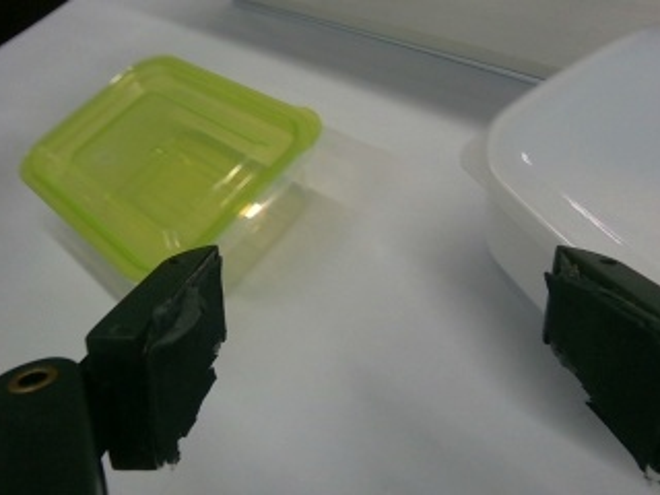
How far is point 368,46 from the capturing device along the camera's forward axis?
313 mm

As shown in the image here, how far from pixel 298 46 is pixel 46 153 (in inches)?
7.25

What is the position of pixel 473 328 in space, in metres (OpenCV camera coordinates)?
(0.062, 0.035, 0.192)

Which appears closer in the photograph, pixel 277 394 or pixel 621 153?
pixel 621 153

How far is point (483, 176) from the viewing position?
15.8 cm

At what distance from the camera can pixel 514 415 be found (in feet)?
0.56

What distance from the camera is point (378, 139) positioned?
0.26 meters

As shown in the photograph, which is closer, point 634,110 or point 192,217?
point 634,110

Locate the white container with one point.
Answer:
(652,163)

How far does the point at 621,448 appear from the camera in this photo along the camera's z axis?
156 mm

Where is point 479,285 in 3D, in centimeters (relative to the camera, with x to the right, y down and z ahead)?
(6.8, 1.7, 20.1)

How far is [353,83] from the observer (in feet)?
0.97

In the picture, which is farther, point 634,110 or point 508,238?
point 508,238

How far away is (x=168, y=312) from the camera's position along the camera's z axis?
0.244ft

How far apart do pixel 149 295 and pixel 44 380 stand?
1.9cm

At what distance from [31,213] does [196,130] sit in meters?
0.13

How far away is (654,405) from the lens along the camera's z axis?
6.6cm

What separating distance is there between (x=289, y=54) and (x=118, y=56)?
16.4 cm
